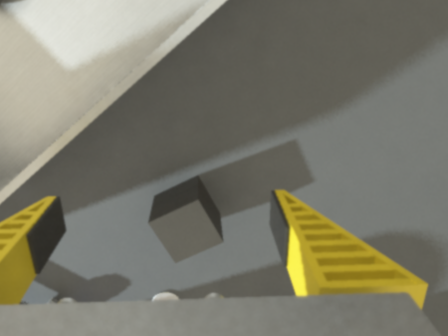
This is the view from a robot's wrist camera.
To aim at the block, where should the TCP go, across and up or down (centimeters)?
Right by 0.6cm, then down by 2.6cm
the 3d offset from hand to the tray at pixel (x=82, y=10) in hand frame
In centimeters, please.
Left by 4.3cm, then up by 7.6cm, then forward by 6.1cm
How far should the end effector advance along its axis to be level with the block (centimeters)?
3.7cm
